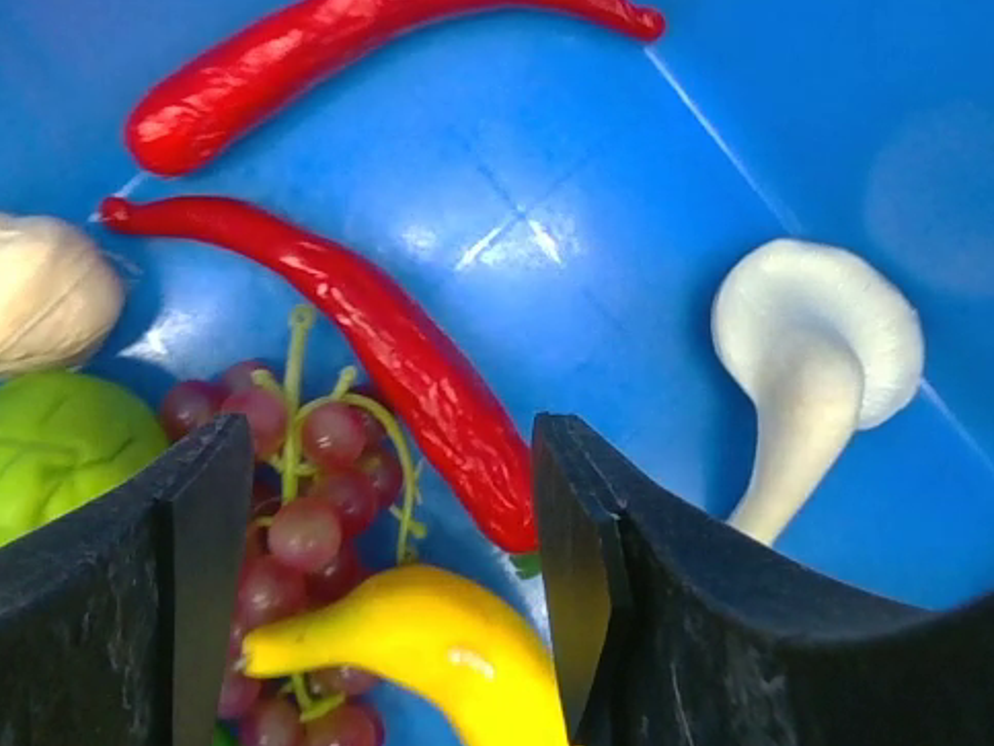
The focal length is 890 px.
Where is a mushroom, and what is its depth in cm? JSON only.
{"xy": [812, 348], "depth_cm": 25.0}
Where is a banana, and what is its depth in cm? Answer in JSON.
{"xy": [463, 648], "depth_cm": 22.9}
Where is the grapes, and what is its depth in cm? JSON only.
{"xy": [307, 525], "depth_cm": 22.7}
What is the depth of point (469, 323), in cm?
27.3
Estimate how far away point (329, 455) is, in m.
0.242
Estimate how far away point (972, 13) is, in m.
0.182
